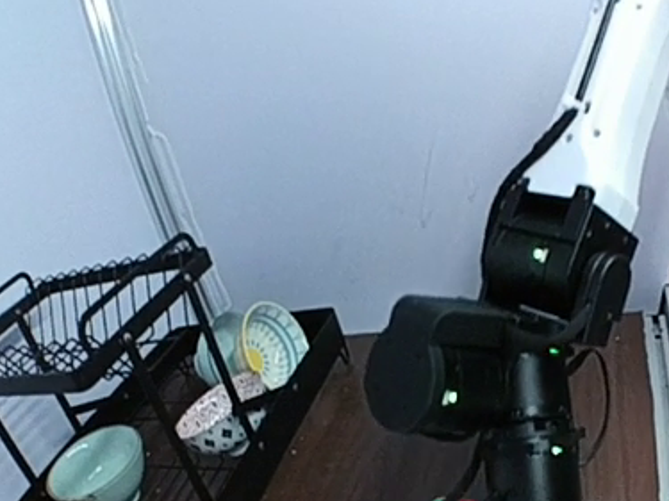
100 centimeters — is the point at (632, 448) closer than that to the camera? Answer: Yes.
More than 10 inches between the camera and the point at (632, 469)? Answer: Yes.
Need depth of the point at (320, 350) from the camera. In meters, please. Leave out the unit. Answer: 0.729
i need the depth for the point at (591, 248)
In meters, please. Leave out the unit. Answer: 0.306
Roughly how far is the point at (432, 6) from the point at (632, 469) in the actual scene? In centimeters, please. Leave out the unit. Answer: 56.4
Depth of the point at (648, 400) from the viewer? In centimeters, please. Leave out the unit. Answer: 53.2
